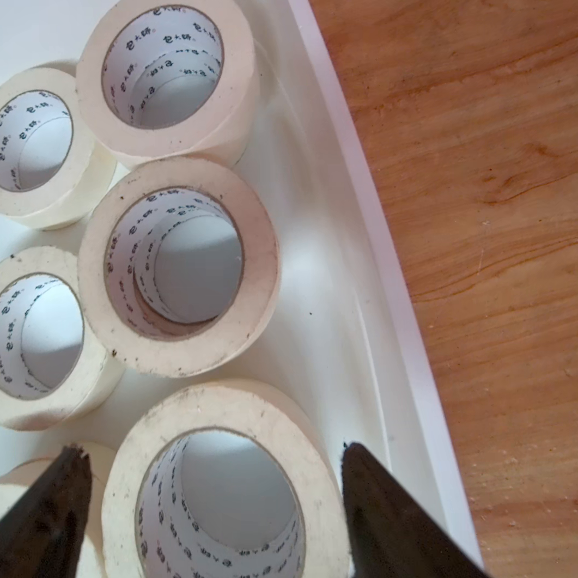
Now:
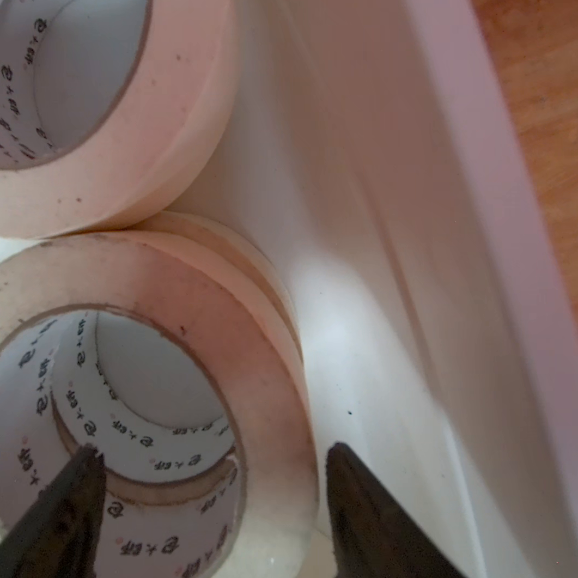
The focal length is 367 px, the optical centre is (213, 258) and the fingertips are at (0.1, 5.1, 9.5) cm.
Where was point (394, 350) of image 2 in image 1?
[341, 273]
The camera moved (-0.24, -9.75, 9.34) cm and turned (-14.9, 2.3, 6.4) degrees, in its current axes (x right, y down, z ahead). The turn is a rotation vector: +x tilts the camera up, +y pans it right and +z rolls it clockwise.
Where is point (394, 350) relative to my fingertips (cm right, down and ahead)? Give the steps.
Same point in image 1: (341, 273)
Lens distortion: small
Corrected for the turn = (341, 273) rotated by (14.9, -2.3, -6.4) degrees = (324, 163)
Disparity in y = 163 − 350 = -187 px
Pixels from centre = 163 − 258 = -95 px
Depth = (focal length × move down − pixels from centre × move ahead) / disparity = (367 × (-9.75) − (-95) × 9.34) / (-187) = (-3578.25 − (-887.3)) / (-187) = -2690.95 / (-187) = 14.4 cm
Right of the camera ≈ 7.1 cm
Down from the camera ≈ 3.4 cm
From the fingertips = (right, down, depth) − fingertips = (7.1, 3.4, 14.4) − (0.1, 5.1, 9.5) = (7.0, -1.7, 4.9) cm
Between the fingers? no
